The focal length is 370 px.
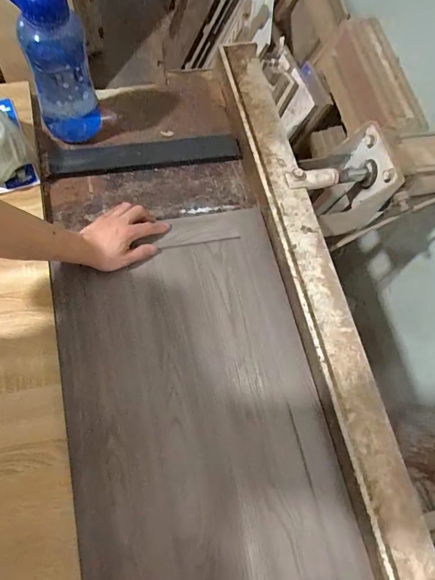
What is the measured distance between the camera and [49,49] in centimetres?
56.7

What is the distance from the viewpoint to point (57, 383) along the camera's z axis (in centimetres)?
51.3

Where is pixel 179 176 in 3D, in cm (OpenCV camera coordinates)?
(-7.5, -21.3, 72.3)

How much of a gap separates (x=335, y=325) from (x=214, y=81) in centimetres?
56.7

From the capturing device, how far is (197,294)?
24.51 inches

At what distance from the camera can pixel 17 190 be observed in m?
0.616

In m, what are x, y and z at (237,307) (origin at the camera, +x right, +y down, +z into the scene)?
(0.032, 0.033, 0.622)

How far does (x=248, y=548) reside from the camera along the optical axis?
0.482 meters

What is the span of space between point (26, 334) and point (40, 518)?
261 mm

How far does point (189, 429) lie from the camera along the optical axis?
537 millimetres

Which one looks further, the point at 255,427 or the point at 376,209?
the point at 376,209

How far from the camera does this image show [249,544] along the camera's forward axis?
19.08 inches

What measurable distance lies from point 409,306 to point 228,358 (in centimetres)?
75.0

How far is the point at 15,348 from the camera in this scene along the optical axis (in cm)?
52.6

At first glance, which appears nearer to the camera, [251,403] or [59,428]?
[59,428]

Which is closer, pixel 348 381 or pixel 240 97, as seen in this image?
pixel 348 381

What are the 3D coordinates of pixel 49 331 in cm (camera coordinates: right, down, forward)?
(-26.3, 6.6, 54.7)

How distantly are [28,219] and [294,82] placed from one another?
3.145 ft

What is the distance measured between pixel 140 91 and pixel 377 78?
65.0cm

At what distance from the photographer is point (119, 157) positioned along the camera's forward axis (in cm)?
71.2

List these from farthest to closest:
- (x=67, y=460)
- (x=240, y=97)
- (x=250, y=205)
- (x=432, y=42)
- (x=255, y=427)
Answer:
(x=432, y=42), (x=240, y=97), (x=250, y=205), (x=255, y=427), (x=67, y=460)

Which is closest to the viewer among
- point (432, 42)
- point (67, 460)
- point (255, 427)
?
point (67, 460)

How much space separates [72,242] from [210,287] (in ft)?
0.765
